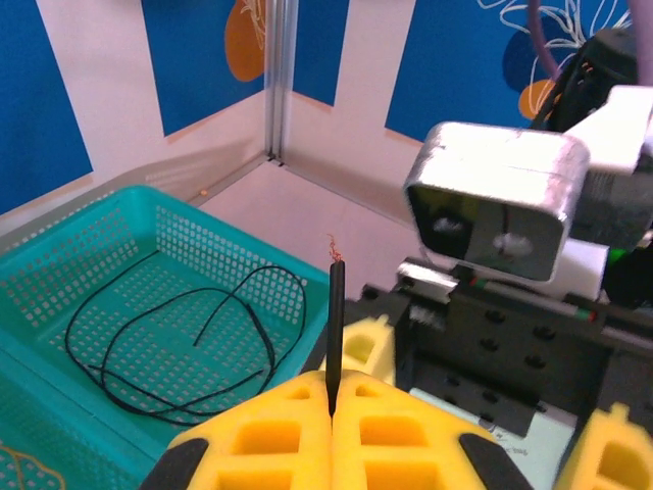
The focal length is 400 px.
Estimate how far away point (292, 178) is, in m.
0.813
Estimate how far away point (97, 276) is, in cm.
55.1
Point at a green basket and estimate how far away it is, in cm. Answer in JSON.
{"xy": [173, 249], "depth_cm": 59.5}
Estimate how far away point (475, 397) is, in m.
0.162
